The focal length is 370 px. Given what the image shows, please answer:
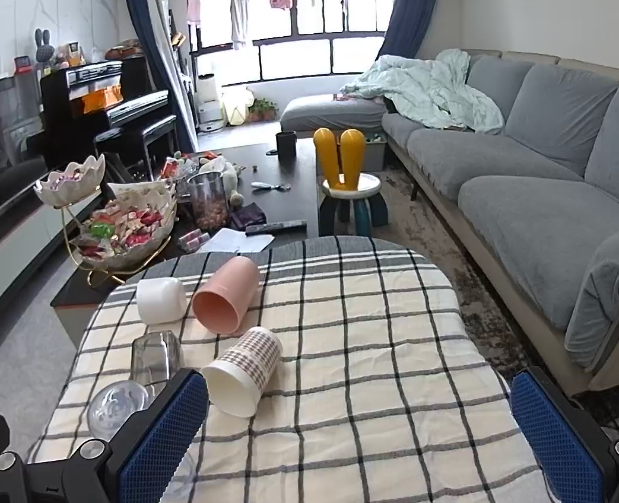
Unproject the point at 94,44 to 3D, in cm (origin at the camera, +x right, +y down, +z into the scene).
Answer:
(-204.1, -188.7, 252.4)

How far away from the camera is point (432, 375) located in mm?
396

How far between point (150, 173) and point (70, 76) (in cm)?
106.3

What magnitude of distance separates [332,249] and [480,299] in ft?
2.749

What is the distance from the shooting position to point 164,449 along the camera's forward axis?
79 millimetres

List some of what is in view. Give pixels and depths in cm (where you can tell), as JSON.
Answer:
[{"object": "cloth", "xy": [354, 452], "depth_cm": 32.4}, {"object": "pink cup", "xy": [227, 295], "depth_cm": 46.5}, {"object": "paper cup", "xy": [244, 372], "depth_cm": 35.8}, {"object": "clear cup", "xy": [117, 408]}, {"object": "grey sofa", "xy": [591, 191], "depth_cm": 102.3}]

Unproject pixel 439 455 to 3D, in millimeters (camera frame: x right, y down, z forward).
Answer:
(124, 204, 305)

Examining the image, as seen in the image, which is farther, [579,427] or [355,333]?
[355,333]

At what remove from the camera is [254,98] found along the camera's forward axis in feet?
15.094

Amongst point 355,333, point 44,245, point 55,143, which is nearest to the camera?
point 355,333

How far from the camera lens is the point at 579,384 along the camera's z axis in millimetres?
599

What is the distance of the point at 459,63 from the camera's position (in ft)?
7.790

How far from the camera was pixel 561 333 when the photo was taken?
26.20 inches

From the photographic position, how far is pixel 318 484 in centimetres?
29.8

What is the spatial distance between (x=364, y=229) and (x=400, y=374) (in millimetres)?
1248

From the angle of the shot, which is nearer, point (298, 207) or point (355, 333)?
point (355, 333)

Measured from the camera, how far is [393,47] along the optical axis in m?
2.999

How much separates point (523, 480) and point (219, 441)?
12.47 inches
